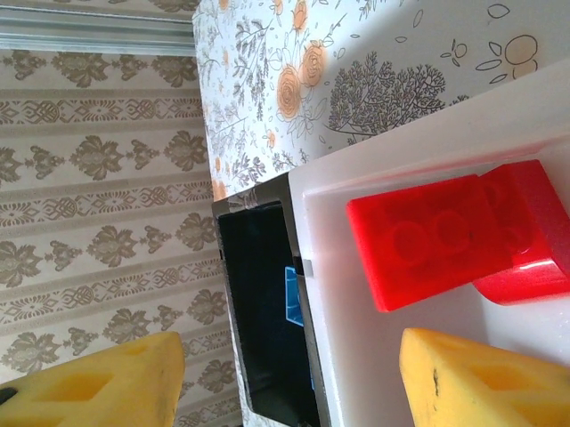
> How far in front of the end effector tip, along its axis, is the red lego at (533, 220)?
26 mm.
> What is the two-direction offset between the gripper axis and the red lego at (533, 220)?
Right by 76 mm, up by 24 mm.
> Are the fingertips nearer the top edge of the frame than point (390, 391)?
Yes.
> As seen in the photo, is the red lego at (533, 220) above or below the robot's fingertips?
Above.
